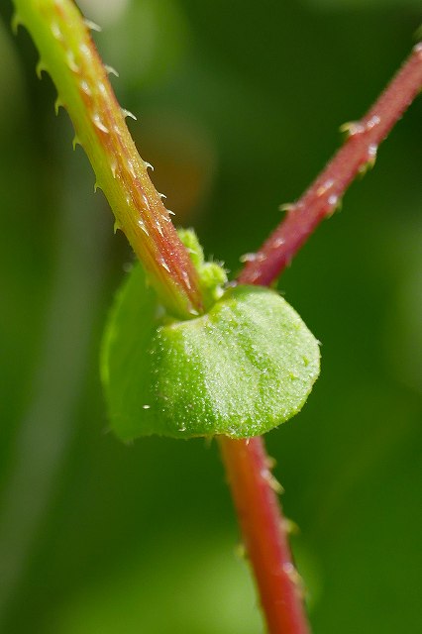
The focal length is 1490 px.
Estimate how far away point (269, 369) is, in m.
0.075
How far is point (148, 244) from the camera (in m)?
0.072
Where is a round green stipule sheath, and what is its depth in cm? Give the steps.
Location: (205, 365)
Opposite edges: (102, 369), (318, 361)
Apparent span = √((318 - 102)² + (369 - 361)²) = 216 px
True span ≈ 1.1 cm
Distance = focal length · true span / apparent span = 1490 · 1.1 / 216 = 7.6 cm
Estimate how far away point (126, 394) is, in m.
0.079
